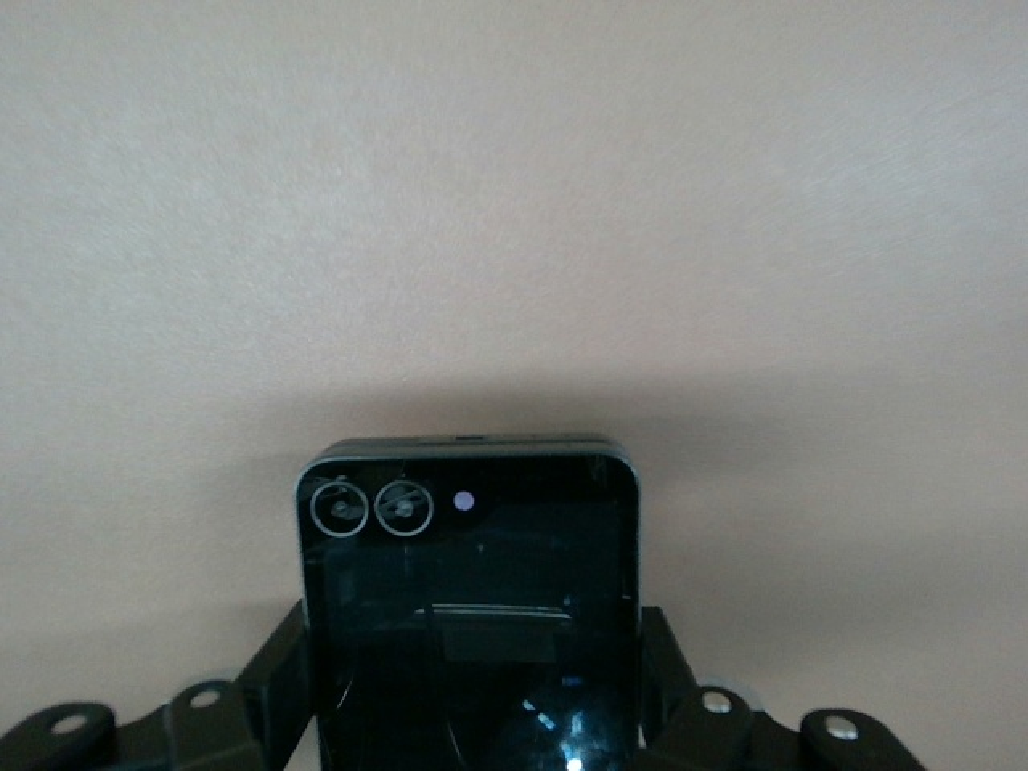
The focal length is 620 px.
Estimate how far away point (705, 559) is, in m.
0.19
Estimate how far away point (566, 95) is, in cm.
16.7
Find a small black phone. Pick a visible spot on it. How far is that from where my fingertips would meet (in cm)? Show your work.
Where the fingertips would meet: at (480, 628), depth: about 16.4 cm
Small black phone: at (473, 561), depth: about 12.8 cm
Forward = object depth - fingertip depth = 12.8 - 16.4 = -3.6 cm
Right of the fingertips: about 0.1 cm
Down from the fingertips: about -2.8 cm
Distance = sqrt(forward^2 + right^2 + down^2) = sqrt((-3.6)^2 + 0.1^2 + (-2.8)^2) = 4.6 cm
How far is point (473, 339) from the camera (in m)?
0.17
